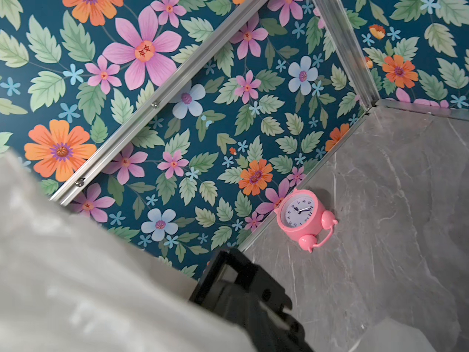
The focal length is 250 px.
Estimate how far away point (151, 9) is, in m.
0.480
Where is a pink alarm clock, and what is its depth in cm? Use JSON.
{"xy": [305, 218], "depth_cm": 55.2}
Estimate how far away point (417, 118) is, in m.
0.559
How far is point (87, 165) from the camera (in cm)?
50.0
